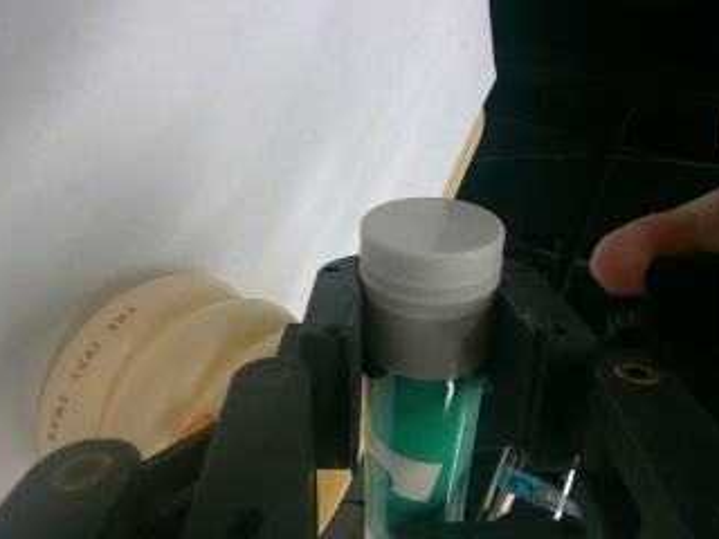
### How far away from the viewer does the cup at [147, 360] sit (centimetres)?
16.7 centimetres

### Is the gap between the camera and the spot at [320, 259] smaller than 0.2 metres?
no

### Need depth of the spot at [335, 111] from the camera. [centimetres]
29.1 centimetres

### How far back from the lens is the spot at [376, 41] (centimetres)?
30.4 centimetres

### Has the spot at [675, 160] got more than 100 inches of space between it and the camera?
no

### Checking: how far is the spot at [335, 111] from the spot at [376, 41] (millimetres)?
56 millimetres

